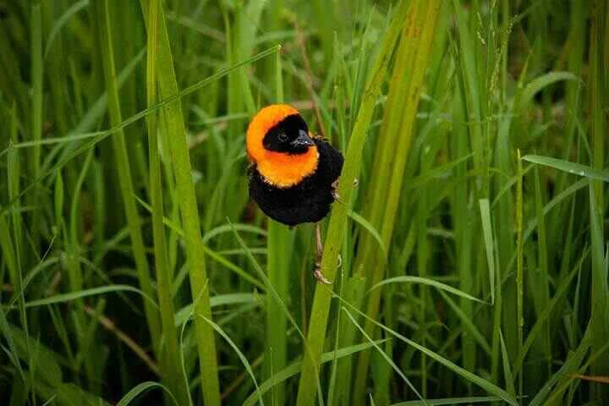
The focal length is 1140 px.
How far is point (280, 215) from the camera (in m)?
0.580
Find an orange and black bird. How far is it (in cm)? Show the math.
Location: (292, 170)
Opposite edges: (268, 106), (327, 282)
Apparent size = √((327 - 268)² + (282 - 106)²) = 186 px
Actual size ≈ 9.5 cm
Distance = focal length × actual size / apparent size = 1140 × 9.5 / 186 = 58.2 cm
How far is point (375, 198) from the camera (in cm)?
58.0
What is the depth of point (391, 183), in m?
0.573
